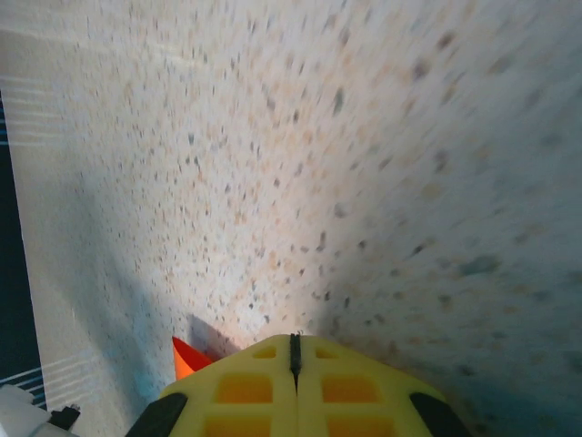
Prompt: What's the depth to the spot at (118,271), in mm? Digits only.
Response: 225

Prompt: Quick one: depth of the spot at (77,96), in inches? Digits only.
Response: 9.6

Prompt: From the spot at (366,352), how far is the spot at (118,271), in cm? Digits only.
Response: 18.8

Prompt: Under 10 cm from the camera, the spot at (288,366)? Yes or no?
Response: yes

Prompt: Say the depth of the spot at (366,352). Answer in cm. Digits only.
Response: 8.7

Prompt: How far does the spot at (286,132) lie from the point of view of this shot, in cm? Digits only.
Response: 9.8

